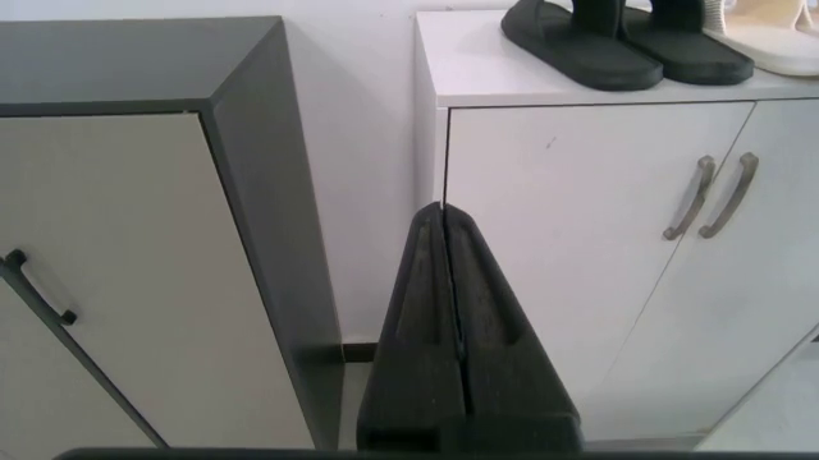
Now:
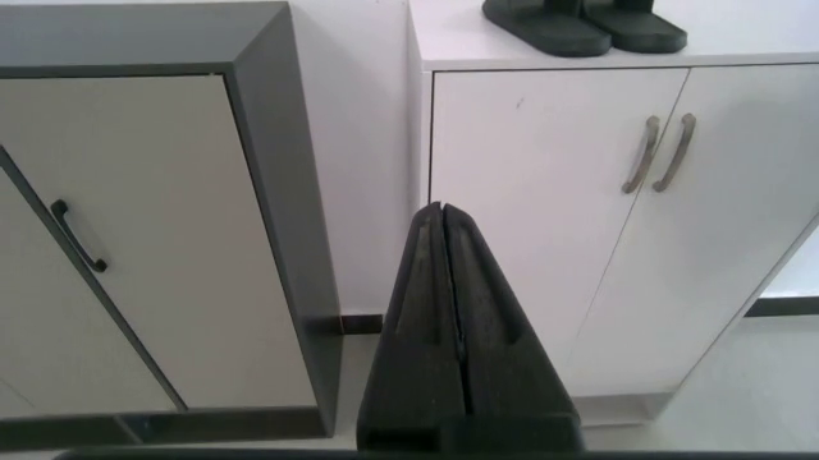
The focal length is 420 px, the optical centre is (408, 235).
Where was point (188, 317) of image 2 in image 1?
[171, 368]
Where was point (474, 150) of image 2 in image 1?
[494, 195]
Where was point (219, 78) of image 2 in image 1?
[194, 116]
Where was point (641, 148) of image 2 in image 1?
[690, 193]
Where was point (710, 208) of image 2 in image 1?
[764, 256]
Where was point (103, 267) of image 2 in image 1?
[71, 319]
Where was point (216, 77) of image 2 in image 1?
[191, 115]
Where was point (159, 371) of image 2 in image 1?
[142, 419]
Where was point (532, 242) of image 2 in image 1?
[558, 292]
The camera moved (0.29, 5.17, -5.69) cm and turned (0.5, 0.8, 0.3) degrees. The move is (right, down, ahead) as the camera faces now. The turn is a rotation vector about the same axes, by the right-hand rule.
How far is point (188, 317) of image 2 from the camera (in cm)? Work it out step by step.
Same point in image 1: (171, 368)
Lens distortion: small
Corrected for the turn = (171, 368) rotated by (-0.5, -0.8, -0.3) degrees = (163, 374)
Disparity in y = 374 − 317 = 57 px
Pixels from centre = 374 − 235 = 139 px
Depth = (focal length × move down − pixels from centre × move ahead) ÷ disparity = (420 × 5.17 − 139 × (-5.69)) ÷ 57 = (2171.4 − (-790.91)) ÷ 57 = 2962.31 ÷ 57 = 52.0 cm
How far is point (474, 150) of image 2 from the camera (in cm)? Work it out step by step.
Same point in image 1: (494, 195)
Lens distortion: small
Corrected for the turn = (494, 195) rotated by (-0.5, -0.8, -0.3) degrees = (488, 198)
Disparity in y = 198 − 150 = 48 px
Pixels from centre = 198 − 235 = -37 px
Depth = (focal length × move down − pixels from centre × move ahead) ÷ disparity = (420 × 5.17 − (-37) × (-5.69)) ÷ 48 = (2171.4 − 210.53) ÷ 48 = 1960.87 ÷ 48 = 40.9 cm
